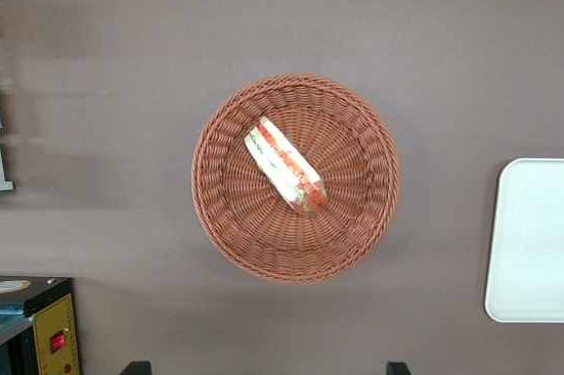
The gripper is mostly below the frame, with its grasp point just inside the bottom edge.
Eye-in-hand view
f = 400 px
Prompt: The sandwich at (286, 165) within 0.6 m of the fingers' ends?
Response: yes

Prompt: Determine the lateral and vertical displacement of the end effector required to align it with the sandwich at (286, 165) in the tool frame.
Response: 0.006 m to the left and 0.091 m up

